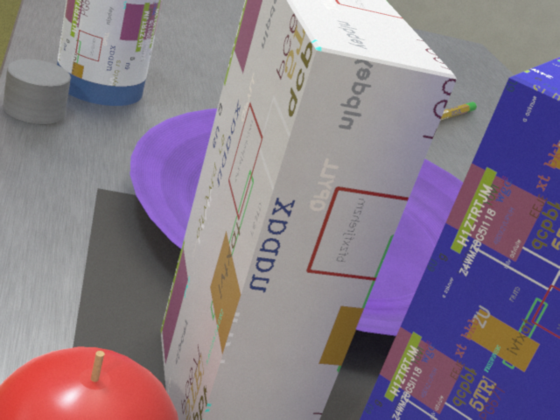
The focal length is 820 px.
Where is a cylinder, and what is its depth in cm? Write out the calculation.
Position in the image: (36, 91)
Endpoints: (6, 87), (68, 97)
Size in pixels = √((68 - 6)² + (97 - 87)²) = 63 px
Real size ≈ 3.7 cm
Distance = focal length × real size / size in pixels = 820 × 3.7 / 63 = 48.2 cm
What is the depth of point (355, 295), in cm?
25.3
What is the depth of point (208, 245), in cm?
29.7
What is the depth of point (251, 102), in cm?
26.4
